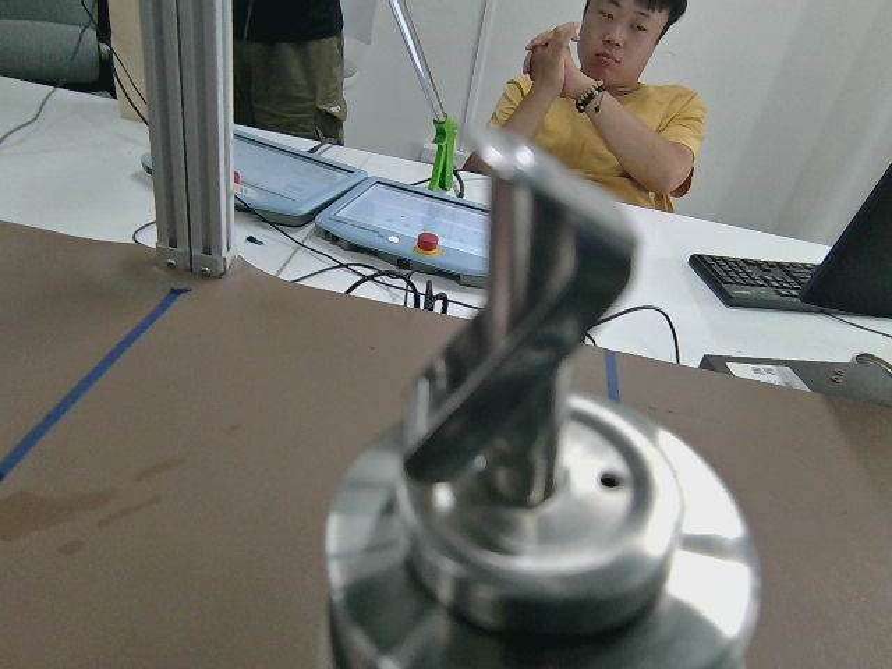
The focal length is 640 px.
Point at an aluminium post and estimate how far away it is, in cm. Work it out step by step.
Location: (197, 140)
Endpoints: (151, 139), (231, 138)
Size in pixels = √((231 - 151)² + (139 - 138)²) = 80 px
Real size ≈ 6.4 cm
Distance = focal length × real size / size in pixels = 640 × 6.4 / 80 = 51.2 cm
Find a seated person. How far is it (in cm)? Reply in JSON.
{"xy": [612, 84], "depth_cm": 146.9}
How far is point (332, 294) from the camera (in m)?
0.617
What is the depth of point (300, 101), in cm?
154.2
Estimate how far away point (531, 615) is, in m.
0.127
